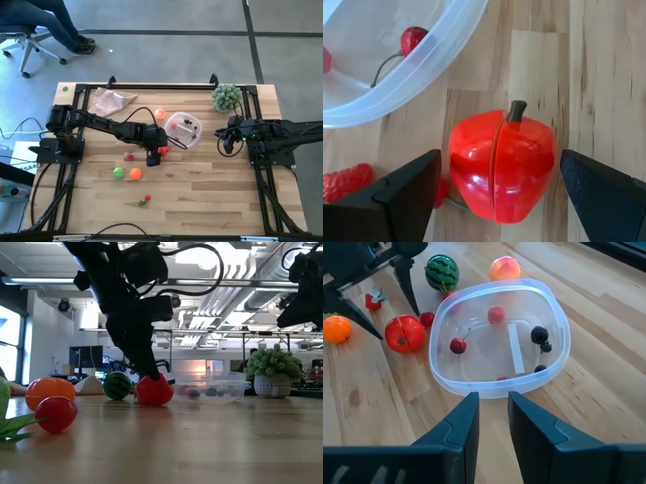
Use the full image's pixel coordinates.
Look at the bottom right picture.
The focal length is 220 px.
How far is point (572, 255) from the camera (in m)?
0.400
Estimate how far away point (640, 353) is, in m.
0.269
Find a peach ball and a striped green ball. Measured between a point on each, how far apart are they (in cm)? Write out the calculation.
Peach ball: pixel (505, 268), depth ≈ 36.3 cm
Striped green ball: pixel (441, 271), depth ≈ 37.6 cm
Difference in the image plane ≈ 10.8 cm
Depth difference = 37.6 − 36.3 = 1.3 cm
Total distance = √(difference in the image plane² + depth difference²) = √(10.8² + 1.3²) = 10.9 cm
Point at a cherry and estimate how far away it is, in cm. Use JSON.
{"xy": [457, 345], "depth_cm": 32.0}
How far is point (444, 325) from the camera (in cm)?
35.5
